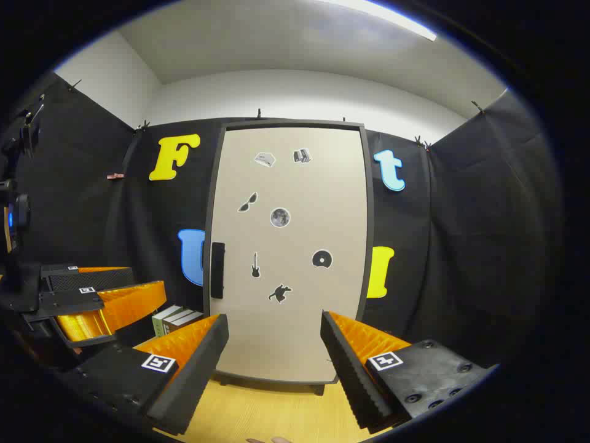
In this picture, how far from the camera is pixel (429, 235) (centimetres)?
68.5 cm.
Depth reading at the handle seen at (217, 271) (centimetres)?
40.9 cm.
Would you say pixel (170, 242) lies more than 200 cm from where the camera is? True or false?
False.
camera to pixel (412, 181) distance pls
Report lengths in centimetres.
70.9 cm.
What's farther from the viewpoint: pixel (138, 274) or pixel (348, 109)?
Pixel (348, 109).
